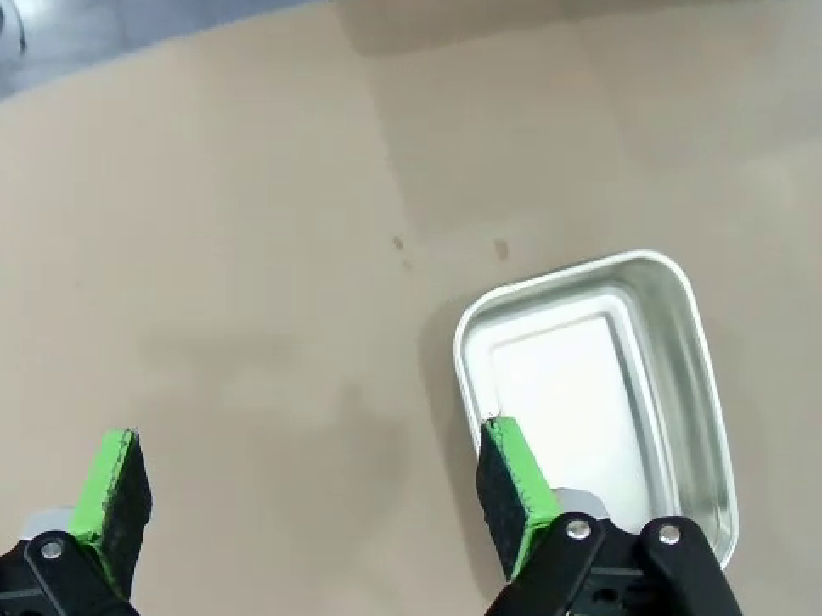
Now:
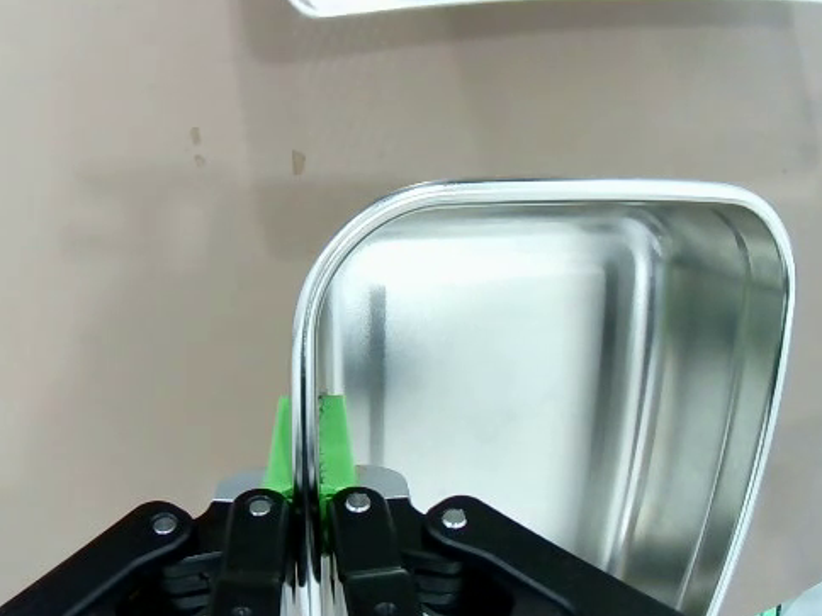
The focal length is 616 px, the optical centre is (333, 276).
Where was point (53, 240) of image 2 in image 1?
[268, 370]
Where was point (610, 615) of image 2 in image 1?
on the gripper
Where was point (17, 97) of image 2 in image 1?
[201, 234]
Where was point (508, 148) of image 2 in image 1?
[678, 195]
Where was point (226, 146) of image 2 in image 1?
[429, 247]
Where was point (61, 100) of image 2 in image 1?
[250, 230]
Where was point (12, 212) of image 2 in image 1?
[218, 350]
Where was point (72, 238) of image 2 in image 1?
[289, 365]
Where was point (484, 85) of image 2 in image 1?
[643, 142]
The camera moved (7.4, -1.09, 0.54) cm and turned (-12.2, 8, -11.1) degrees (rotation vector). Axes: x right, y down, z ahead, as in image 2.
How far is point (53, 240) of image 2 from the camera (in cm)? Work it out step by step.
Same point in image 1: (268, 370)
Lens distortion: too large to triangulate
Depth ≈ 32.5 cm
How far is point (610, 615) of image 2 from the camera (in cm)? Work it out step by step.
Same point in image 1: it moves with the camera, so can't triangulate
Depth ≈ 7.8 cm
